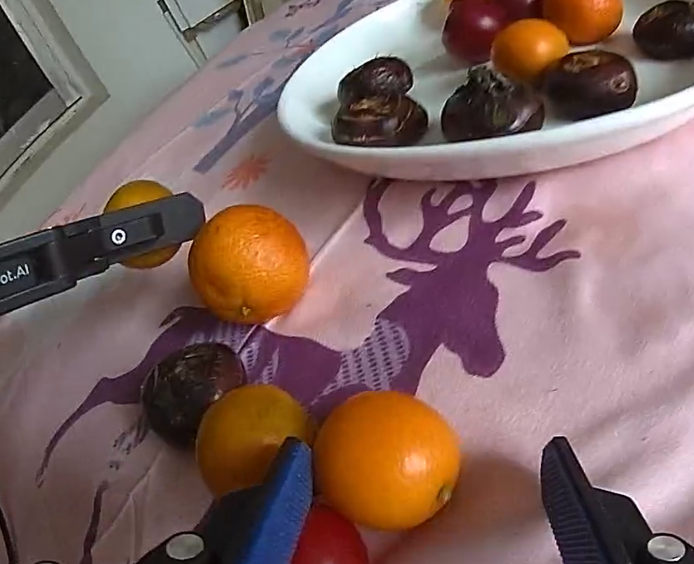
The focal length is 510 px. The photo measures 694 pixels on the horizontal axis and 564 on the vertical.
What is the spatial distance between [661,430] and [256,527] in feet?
0.332

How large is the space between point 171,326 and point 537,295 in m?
0.168

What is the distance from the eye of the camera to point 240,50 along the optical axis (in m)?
0.537

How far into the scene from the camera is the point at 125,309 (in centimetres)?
27.0

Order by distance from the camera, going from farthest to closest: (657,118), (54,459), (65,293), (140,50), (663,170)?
(140,50)
(65,293)
(54,459)
(663,170)
(657,118)

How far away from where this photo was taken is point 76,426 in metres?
0.224

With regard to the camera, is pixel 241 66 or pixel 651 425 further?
pixel 241 66

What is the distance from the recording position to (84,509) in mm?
185

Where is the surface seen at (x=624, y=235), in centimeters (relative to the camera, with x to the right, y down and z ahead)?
(9.4, -1.7, 15.6)

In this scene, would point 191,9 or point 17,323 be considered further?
point 191,9

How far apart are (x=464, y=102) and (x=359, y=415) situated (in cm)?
13.5

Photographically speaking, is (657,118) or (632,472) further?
(657,118)

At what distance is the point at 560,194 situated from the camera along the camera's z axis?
0.182 m

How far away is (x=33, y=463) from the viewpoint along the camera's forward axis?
223mm

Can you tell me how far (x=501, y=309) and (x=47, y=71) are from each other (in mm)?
1437

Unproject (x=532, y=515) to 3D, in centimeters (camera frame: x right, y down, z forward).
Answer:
(4.5, 5.9, 11.3)

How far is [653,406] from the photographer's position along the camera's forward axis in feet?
0.378

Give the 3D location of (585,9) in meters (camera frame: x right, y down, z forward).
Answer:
(0.120, -0.149, 0.224)

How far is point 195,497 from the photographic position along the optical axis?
0.165 m

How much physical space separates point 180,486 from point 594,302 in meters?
0.157

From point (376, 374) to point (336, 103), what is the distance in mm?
188

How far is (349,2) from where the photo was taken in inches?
19.89

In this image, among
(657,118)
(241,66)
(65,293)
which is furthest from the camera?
(241,66)
